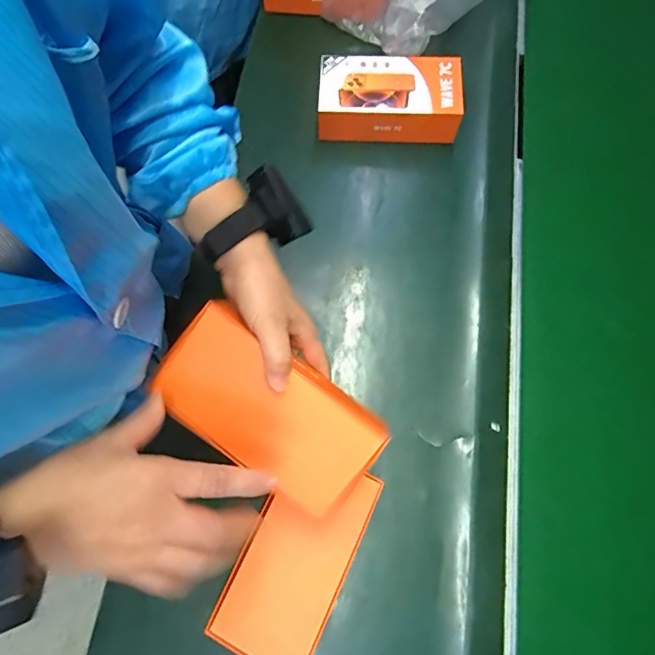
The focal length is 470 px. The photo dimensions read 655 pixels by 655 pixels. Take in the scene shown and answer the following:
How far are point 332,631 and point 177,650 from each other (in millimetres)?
151

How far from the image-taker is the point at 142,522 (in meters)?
0.273

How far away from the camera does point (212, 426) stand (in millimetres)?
375

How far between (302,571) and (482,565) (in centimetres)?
18.5

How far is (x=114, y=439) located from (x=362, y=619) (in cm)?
32.5

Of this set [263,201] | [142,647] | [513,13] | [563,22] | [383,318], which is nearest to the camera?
[263,201]

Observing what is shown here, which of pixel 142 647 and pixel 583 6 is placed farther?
pixel 583 6

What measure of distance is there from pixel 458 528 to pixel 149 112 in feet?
1.502

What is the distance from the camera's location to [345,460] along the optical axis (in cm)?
36.1

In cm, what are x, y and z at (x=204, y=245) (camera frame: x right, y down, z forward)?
(-10.1, -6.8, 37.8)

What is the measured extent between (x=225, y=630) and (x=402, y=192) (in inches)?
20.78

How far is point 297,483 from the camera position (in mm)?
368

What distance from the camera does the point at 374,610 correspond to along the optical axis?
473 millimetres

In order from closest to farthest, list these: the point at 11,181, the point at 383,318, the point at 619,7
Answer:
the point at 11,181
the point at 383,318
the point at 619,7

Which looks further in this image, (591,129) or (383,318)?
(591,129)

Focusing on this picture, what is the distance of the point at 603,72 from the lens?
1.005 m

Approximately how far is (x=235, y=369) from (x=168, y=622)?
0.934 feet

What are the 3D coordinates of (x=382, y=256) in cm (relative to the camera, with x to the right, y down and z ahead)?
(7.3, -9.5, 61.4)

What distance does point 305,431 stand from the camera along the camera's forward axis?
1.198ft

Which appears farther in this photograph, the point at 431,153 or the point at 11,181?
the point at 431,153

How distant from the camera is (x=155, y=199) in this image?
352 mm

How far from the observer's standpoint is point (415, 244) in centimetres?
60.5

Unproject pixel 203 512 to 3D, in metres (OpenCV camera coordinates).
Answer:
(-0.077, 0.114, 0.292)
